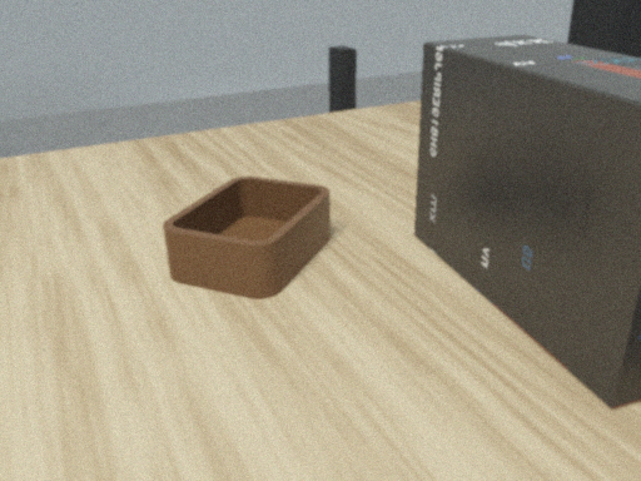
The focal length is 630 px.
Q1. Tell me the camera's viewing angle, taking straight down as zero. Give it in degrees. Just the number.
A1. 64

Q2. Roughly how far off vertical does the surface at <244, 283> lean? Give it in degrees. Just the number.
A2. 0

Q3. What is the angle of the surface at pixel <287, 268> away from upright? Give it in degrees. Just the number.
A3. 0

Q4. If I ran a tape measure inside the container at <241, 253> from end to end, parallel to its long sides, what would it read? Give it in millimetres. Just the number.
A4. 63

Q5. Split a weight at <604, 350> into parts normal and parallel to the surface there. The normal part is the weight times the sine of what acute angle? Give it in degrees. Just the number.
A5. 0

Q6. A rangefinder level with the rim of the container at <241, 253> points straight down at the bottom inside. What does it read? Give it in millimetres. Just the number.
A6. 20

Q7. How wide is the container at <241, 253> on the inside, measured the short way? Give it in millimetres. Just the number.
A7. 45

